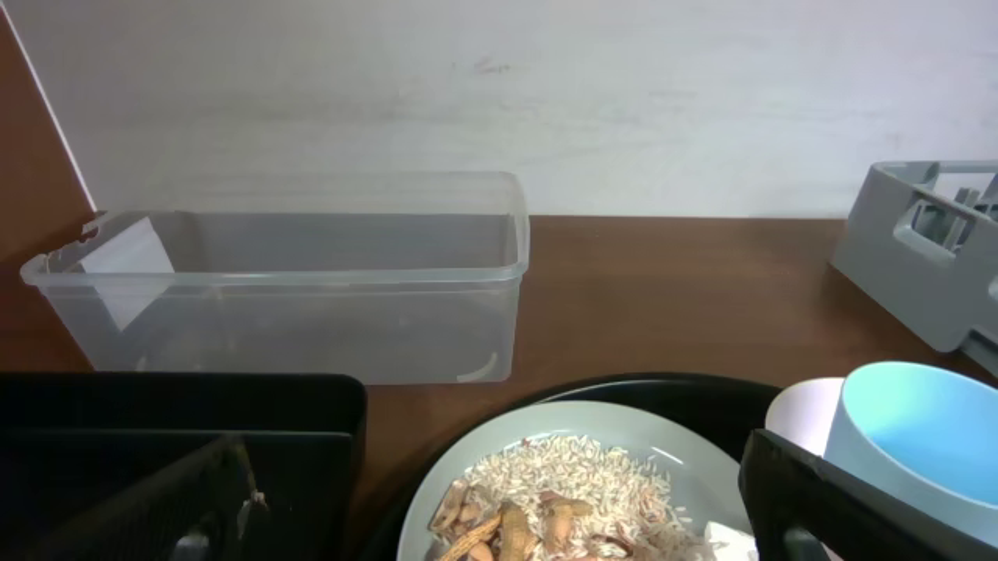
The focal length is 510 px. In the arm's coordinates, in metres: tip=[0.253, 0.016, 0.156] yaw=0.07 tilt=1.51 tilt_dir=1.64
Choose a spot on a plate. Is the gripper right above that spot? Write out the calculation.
Plate: at (471, 449)
Where the gripper would land: below the image
Offset right in the image ≈ -0.016 m
Offset up in the image ≈ 0.138 m
Image right, in the arm's axes = (cos(yaw), sin(yaw)) = (cos(0.07), sin(0.07)) = (0.998, 0.070)
Image up, in the arm's axes = (-sin(yaw), cos(yaw)) = (-0.070, 0.998)
Move = offset right × image right + offset up × image up = -0.016 × (0.998, 0.070) + 0.138 × (-0.070, 0.998) = (-0.026, 0.137) m
New position = tip + move = (0.253, 0.016) + (-0.026, 0.137) = (0.227, 0.153) m
Distance to move = √((-0.026)² + 0.137²) = 0.139 m
Lined up (within 0.02 m)? 0.139 ≥ 0.02, so no
